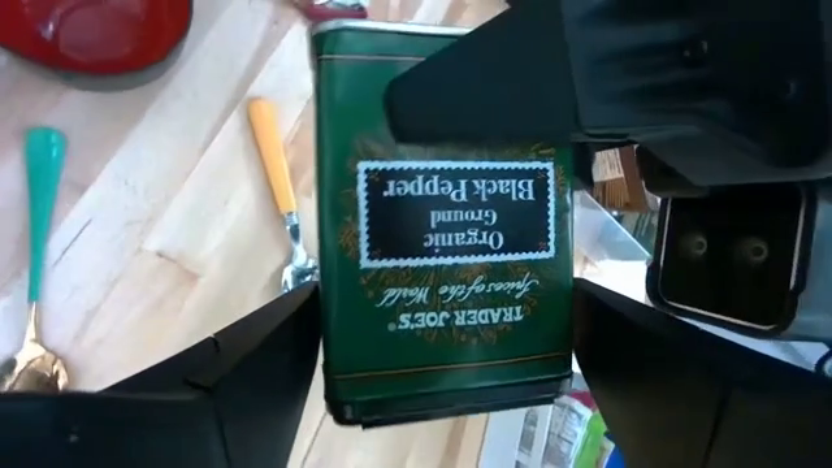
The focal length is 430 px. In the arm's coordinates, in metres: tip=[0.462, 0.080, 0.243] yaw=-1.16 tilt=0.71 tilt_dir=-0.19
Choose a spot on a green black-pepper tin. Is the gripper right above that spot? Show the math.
Green black-pepper tin: at (440, 222)
Where the gripper would land: (454, 304)
Offset right in the picture ≈ -0.016 m
Offset up in the picture ≈ 0.016 m
Picture right, in the arm's axes = (cos(yaw), sin(yaw)) = (cos(-1.16), sin(-1.16)) = (0.399, -0.917)
Picture up, in the arm's axes = (-sin(yaw), cos(yaw)) = (0.917, 0.399)
Move = offset right · picture right + offset up · picture up = -0.016 · (0.399, -0.917) + 0.016 · (0.917, 0.399) = (0.008, 0.021) m
New position = tip + move = (0.462, 0.080) + (0.008, 0.021) = (0.470, 0.101) m
Distance to move = √(0.008² + 0.021²) = 0.022 m
Lined up (within 0.02 m)? 0.022 ≥ 0.02, so no
